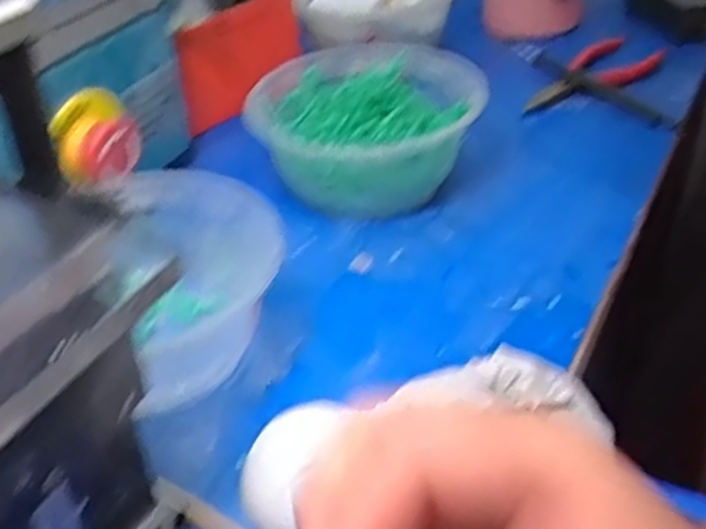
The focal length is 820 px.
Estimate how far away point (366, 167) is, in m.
0.47
